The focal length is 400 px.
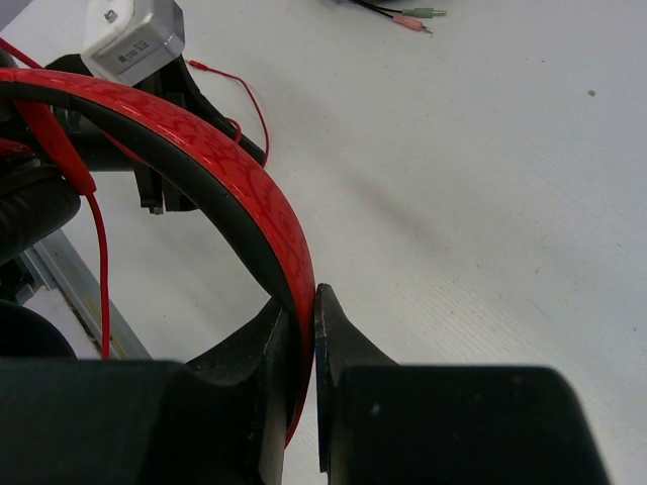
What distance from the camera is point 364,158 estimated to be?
404mm

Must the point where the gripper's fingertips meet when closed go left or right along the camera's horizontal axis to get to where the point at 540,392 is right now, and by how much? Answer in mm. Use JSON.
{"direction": "right", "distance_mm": 24}

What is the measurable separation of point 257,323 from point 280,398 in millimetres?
21

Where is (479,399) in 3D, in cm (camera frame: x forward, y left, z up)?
(3.2, -1.3, -1.2)

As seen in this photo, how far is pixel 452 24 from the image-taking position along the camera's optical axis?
42.0 centimetres

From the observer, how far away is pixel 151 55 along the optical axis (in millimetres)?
205

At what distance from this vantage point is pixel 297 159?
0.422 m

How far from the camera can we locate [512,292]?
0.338m

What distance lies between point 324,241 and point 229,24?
1.045 feet

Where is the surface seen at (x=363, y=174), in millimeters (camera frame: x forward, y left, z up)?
(399, -40, 75)

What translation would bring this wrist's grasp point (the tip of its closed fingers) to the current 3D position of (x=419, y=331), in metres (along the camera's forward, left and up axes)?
(0.198, -0.090, -0.057)

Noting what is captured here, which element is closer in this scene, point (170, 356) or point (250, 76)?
point (170, 356)

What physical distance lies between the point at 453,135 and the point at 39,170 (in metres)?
0.348

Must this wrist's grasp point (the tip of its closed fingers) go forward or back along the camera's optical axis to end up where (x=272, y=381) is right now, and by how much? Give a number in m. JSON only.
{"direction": "back", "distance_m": 0.065}

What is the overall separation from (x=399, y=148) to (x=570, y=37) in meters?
0.199

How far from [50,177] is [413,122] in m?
0.339

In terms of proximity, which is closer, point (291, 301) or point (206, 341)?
point (291, 301)

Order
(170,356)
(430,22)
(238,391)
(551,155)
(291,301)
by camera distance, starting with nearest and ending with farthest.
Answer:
(238,391) → (291,301) → (551,155) → (170,356) → (430,22)

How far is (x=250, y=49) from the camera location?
1.564 feet

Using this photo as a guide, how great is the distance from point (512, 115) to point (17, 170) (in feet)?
1.283

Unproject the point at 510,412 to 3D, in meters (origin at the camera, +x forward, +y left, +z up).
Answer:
(0.032, -0.015, -0.013)

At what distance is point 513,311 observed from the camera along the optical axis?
0.334 m

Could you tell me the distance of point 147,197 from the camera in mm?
292

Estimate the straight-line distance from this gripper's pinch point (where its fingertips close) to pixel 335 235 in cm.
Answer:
24.2

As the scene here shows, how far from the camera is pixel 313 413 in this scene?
349 millimetres

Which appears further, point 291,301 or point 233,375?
point 291,301

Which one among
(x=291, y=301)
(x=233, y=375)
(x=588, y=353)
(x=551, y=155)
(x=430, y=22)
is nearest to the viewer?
(x=233, y=375)
